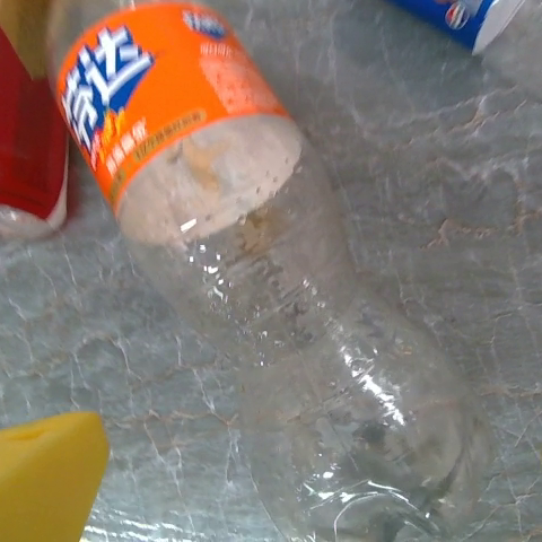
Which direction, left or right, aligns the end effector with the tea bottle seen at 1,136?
Left
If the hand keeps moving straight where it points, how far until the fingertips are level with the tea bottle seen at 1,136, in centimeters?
Roughly 9 cm
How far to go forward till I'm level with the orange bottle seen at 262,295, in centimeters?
Roughly 4 cm
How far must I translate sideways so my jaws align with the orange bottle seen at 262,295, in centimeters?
2 cm left
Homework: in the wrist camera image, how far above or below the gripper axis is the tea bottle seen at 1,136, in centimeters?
5 cm up
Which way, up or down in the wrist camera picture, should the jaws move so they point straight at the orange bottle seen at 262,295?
Up
